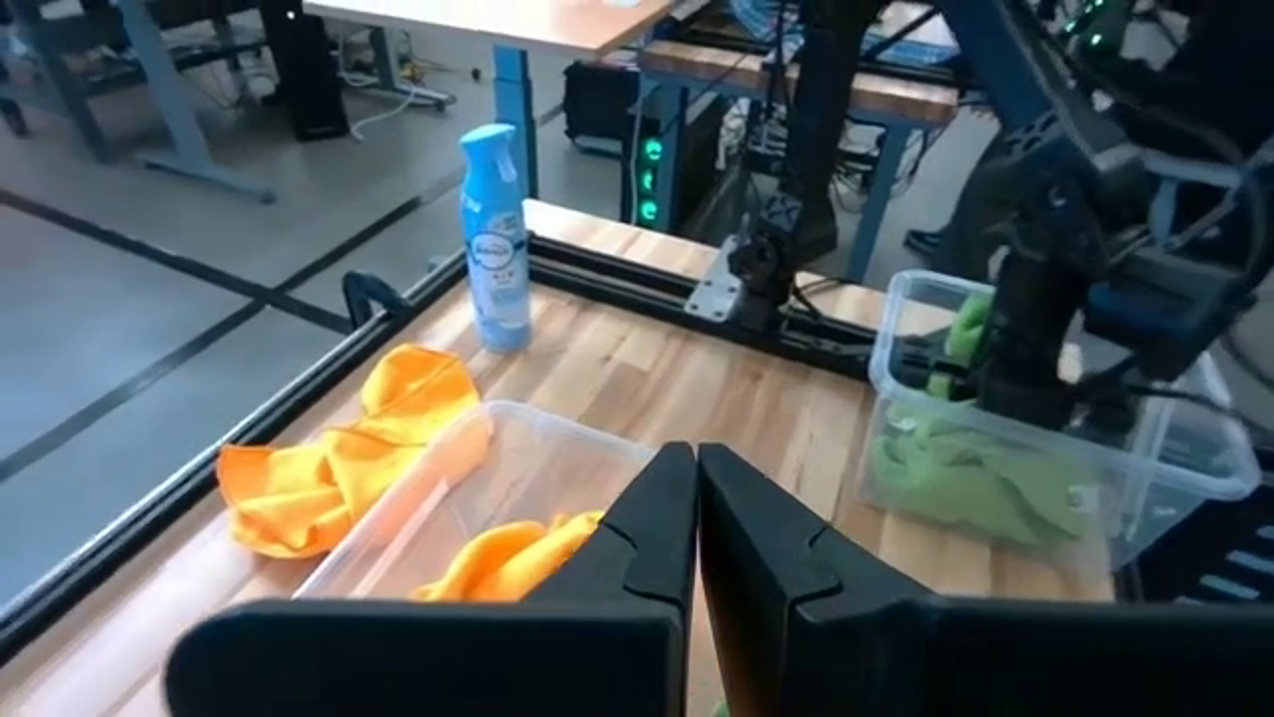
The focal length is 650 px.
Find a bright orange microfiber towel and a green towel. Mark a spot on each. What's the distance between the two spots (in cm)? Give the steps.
Bright orange microfiber towel: at (303, 488), depth ≈ 51.7 cm
Green towel: at (958, 477), depth ≈ 52.7 cm
Difference across the image ≈ 53.3 cm
Depth difference = 52.7 − 51.7 = 1.0 cm
Distance = √(difference across the image² + depth difference²) = √(53.3² + 1.0²) = 53.3 cm
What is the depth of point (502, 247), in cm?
62.5
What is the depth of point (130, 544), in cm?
49.9
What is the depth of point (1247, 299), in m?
0.430
